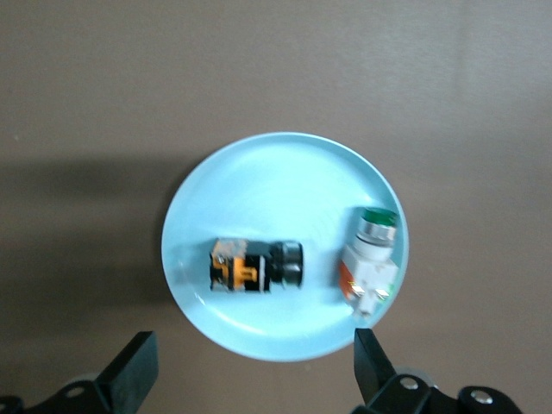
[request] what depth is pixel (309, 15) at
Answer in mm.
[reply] 223
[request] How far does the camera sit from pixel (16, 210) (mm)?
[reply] 252
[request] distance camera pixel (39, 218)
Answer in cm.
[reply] 25.4
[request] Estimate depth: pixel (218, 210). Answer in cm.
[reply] 25.7
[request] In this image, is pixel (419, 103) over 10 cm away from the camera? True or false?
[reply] true
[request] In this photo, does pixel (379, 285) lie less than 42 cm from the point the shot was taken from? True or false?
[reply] true
